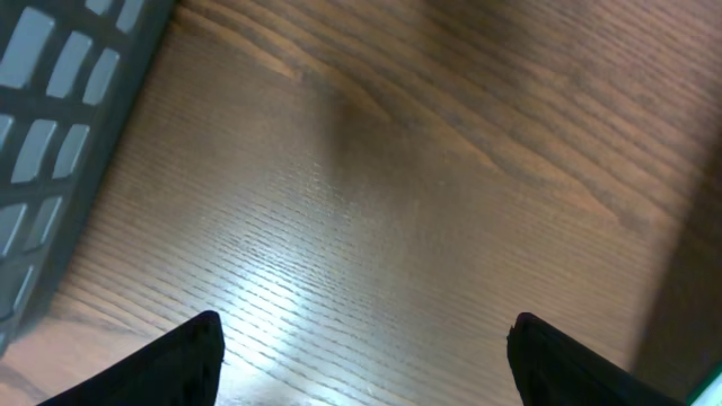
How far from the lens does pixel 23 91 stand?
0.124 m

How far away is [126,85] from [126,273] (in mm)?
112

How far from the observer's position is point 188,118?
218 millimetres

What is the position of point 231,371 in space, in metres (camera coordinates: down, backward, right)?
(0.107, -0.232, -0.084)

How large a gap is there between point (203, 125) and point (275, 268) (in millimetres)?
97

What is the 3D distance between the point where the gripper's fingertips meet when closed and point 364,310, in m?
0.142

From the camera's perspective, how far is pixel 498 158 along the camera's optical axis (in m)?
0.229

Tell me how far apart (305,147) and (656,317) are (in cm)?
25.8

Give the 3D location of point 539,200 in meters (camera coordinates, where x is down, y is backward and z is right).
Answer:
(-0.002, -0.233, 0.112)

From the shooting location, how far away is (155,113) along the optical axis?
8.53 inches

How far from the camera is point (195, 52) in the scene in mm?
215

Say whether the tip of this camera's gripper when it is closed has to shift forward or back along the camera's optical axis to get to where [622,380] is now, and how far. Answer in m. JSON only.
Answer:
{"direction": "back", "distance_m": 0.035}

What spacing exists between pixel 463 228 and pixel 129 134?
21.1 centimetres

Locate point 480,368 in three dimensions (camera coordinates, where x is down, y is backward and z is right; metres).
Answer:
(0.108, -0.240, 0.076)

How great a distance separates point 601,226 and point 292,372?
0.221 metres

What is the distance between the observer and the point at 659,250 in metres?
0.239

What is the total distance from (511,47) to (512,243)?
0.122 meters

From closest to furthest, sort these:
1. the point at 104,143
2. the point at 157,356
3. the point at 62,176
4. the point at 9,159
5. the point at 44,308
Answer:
the point at 157,356
the point at 9,159
the point at 62,176
the point at 104,143
the point at 44,308

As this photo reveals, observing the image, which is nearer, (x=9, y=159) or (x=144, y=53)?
(x=9, y=159)

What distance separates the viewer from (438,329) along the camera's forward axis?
0.776 ft

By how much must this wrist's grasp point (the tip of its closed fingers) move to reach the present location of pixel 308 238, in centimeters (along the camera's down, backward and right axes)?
(-1.2, -13.2, -3.3)

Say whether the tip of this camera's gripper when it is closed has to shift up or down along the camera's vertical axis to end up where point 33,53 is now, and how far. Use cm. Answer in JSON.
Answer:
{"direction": "up", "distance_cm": 8.4}

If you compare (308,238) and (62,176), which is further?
(308,238)

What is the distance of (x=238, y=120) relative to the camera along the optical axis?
0.219m

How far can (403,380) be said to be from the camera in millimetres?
238

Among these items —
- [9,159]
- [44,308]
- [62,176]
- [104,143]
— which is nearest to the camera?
[9,159]

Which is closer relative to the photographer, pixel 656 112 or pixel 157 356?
pixel 157 356
